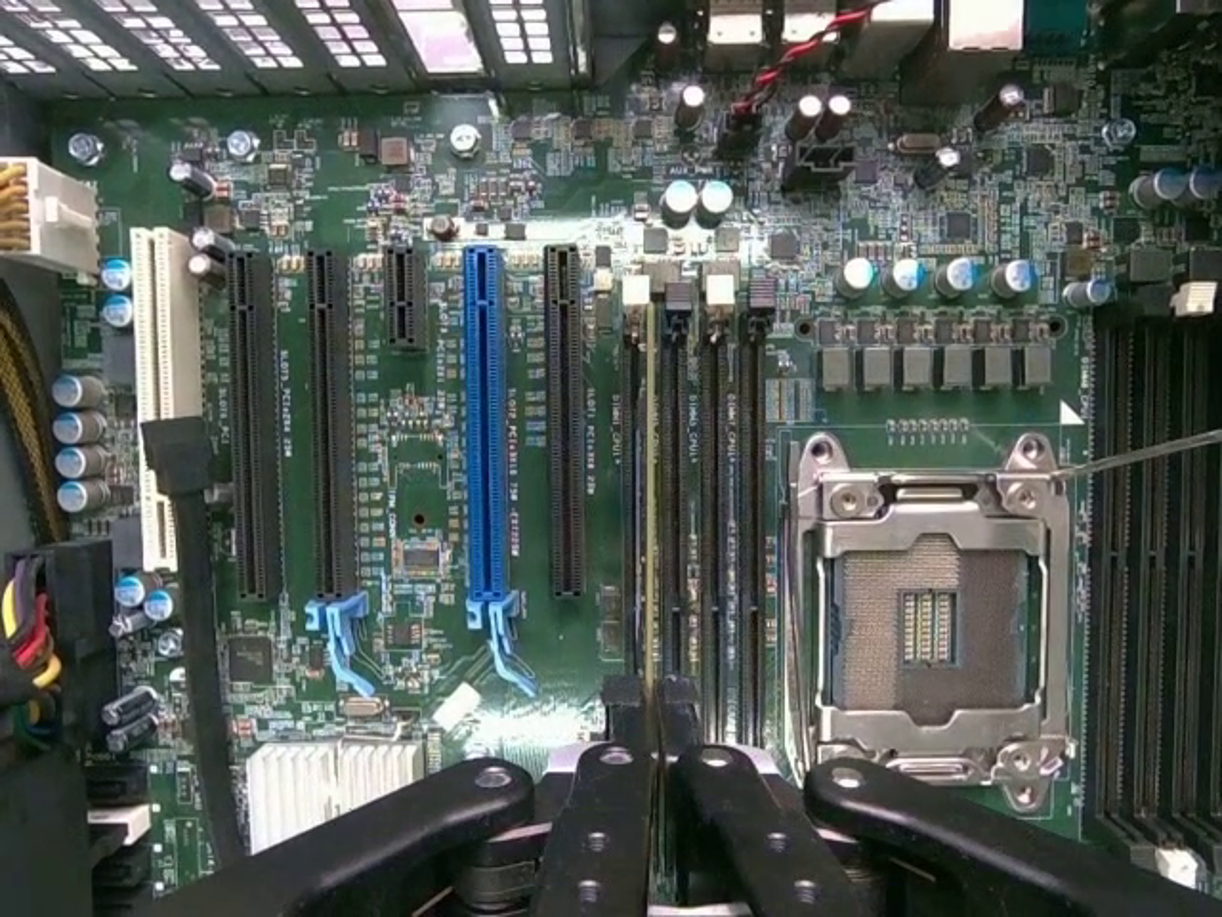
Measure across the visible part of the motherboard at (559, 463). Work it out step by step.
Actual size ~ 26.8 cm
Edges: (72, 492), (1090, 432)
Size in pixels = sqrt((1090 - 72)**2 + (492 - 432)**2) = 1020 px
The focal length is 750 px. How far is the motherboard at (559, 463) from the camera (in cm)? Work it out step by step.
Depth = focal length * actual size / size in pixels = 750 * 26.8 / 1020 = 19.7 cm
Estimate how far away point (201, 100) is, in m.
0.196
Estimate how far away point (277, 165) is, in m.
0.196
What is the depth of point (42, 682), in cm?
15.6
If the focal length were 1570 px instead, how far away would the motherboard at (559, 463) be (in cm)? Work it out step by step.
Depth = focal length * actual size / size in pixels = 1570 * 26.8 / 1020 = 41.3 cm
